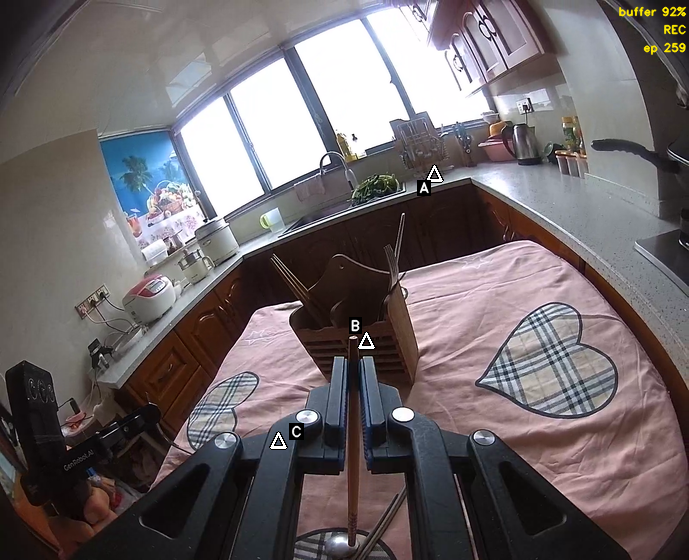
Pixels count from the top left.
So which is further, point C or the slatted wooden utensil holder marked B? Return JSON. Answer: {"value": "slatted wooden utensil holder marked B"}
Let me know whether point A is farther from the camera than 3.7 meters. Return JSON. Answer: {"value": false}
